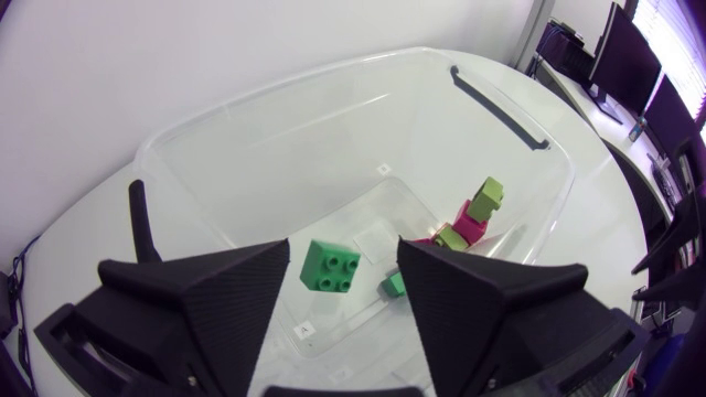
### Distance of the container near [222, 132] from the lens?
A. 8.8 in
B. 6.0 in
B. 6.0 in

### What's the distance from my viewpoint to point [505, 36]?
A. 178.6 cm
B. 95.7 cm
B. 95.7 cm

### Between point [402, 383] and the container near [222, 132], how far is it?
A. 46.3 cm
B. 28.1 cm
B. 28.1 cm

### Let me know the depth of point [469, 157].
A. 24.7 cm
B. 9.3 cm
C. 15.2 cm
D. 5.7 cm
A. 24.7 cm

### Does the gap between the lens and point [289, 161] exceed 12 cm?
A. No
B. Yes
B. Yes

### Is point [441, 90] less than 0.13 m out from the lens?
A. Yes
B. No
B. No

